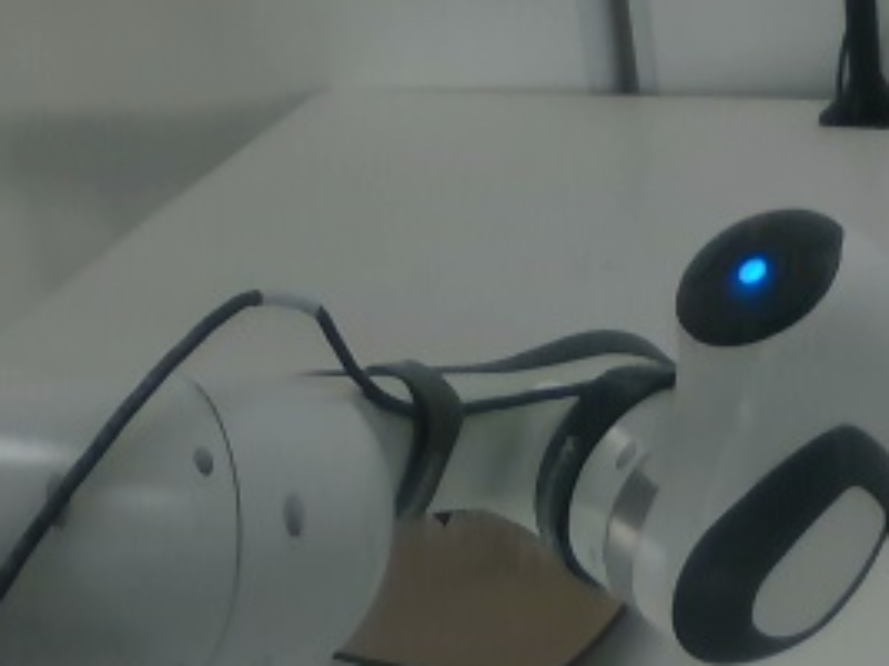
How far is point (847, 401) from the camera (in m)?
0.788
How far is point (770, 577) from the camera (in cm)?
78.8
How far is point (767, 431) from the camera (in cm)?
78.3
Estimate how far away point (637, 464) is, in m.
0.822
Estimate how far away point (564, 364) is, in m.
0.874
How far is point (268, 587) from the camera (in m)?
0.654
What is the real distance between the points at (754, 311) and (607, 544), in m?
0.118
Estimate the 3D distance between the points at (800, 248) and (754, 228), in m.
0.027
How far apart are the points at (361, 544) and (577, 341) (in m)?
0.244
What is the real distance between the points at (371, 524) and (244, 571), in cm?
5.2
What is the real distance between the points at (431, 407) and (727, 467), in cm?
12.3
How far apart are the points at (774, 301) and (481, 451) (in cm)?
14.7
